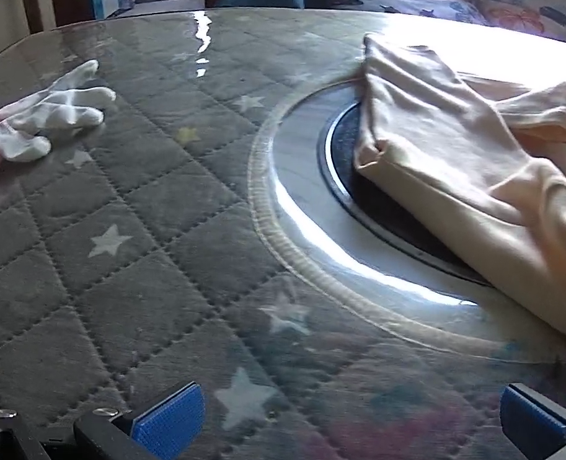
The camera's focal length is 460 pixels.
(1) quick check: the surface at (238,243) or the surface at (413,338) closer to cam?
A) the surface at (238,243) B) the surface at (413,338)
Solution: B
(2) the camera and the surface at (378,271) more than 10 centimeters apart?
A) No B) Yes
Solution: B
(3) Would you say the surface at (227,423) or the surface at (542,43) is farther from the camera?
A) the surface at (542,43) B) the surface at (227,423)
Solution: A
(4) distance camera the surface at (70,50)
A) 49 centimeters B) 33 centimeters
Solution: A
(5) What depth does the camera see the surface at (194,57) at?
A) 8 centimeters B) 14 centimeters C) 25 centimeters D) 42 centimeters
Solution: D
